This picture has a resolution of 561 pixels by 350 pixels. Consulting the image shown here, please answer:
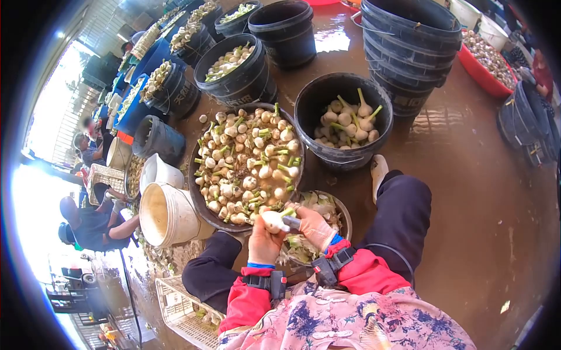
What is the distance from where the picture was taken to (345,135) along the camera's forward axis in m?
0.692

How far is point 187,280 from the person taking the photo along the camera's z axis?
1.424 feet

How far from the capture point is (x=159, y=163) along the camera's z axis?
0.902 metres

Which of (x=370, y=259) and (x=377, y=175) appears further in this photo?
(x=377, y=175)

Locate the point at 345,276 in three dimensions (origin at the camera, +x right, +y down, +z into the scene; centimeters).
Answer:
(10.4, 20.8, 34.2)

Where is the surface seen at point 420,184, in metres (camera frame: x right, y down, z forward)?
(0.262, 0.009, 0.323)

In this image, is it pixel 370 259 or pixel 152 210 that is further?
pixel 152 210

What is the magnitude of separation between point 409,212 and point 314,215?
0.223 m

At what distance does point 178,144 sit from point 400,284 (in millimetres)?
1447

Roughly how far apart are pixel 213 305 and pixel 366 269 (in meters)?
0.455

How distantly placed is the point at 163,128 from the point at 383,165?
52.80 inches

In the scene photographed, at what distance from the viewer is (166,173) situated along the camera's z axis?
97.6 centimetres

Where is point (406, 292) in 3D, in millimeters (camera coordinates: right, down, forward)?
(210, 217, 252)

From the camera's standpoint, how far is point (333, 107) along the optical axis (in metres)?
0.675

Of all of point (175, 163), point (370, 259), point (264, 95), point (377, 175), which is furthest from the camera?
point (175, 163)

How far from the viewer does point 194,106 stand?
124.7 cm

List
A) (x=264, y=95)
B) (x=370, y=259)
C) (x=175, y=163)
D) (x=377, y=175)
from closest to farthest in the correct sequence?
(x=370, y=259), (x=377, y=175), (x=264, y=95), (x=175, y=163)

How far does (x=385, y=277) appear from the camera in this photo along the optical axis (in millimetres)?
294

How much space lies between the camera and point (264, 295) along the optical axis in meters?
0.343

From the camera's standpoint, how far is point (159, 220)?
2.655 ft

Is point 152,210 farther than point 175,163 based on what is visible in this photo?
No

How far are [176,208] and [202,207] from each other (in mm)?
171

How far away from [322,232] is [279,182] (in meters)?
0.393
